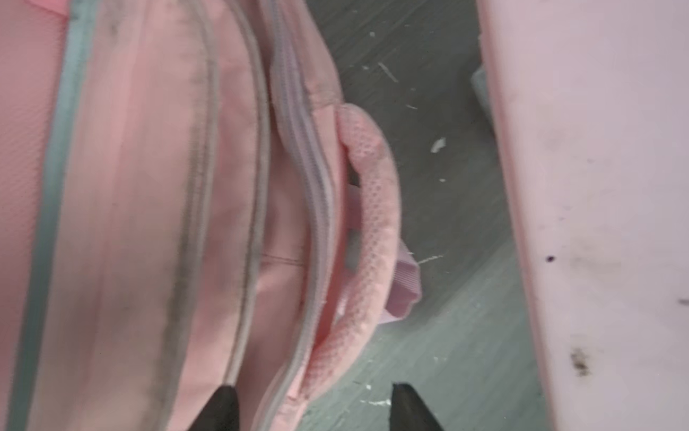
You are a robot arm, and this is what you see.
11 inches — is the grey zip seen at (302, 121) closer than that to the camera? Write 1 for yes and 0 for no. 1
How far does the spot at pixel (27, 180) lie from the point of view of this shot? 10.3 centimetres
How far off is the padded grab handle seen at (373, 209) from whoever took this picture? 16.4 centimetres
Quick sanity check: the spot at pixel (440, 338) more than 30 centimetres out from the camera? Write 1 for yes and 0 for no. 0
